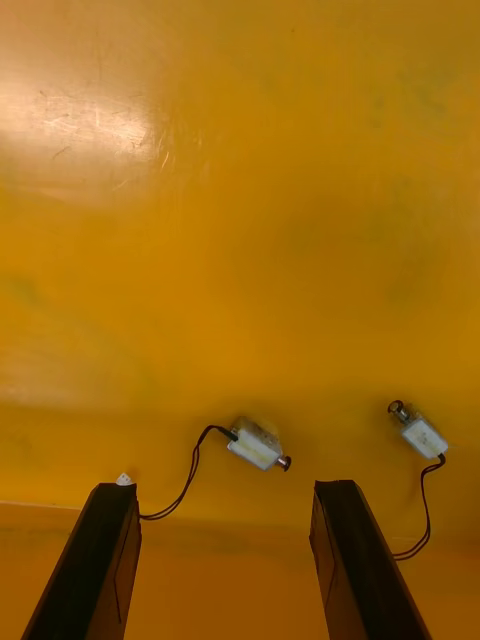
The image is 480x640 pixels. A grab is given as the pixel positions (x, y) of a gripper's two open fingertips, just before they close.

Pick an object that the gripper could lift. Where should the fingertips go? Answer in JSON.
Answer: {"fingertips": [[388, 457], [452, 408]]}

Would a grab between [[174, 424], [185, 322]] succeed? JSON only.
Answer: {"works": false, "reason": "misses"}

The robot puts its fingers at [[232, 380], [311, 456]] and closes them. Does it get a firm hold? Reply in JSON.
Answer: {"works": false, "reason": "slips"}

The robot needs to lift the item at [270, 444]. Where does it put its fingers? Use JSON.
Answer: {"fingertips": [[219, 463], [272, 404]]}

